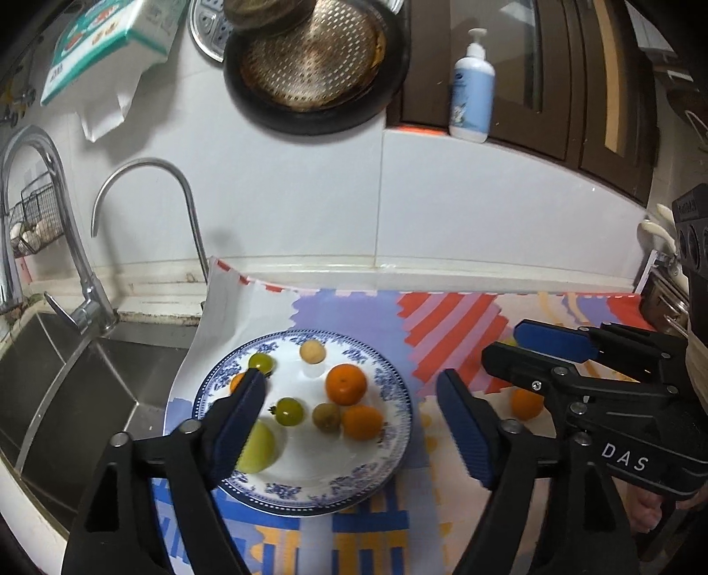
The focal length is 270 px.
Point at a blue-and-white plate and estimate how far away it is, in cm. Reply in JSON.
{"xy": [318, 474], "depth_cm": 19.7}
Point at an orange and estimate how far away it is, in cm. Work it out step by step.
Position in the image: (345, 384)
Endpoints: (325, 384), (366, 384)
Span in pixels = 366 - 325 = 41 px
Real span: about 3.9 cm
Depth = focal length * real span / span in pixels = 270 * 3.9 / 41 = 25.7 cm
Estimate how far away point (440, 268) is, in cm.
41.4
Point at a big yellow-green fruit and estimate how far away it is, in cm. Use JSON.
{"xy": [259, 450], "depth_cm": 18.5}
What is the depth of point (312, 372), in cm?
29.6
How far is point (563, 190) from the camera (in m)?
0.33
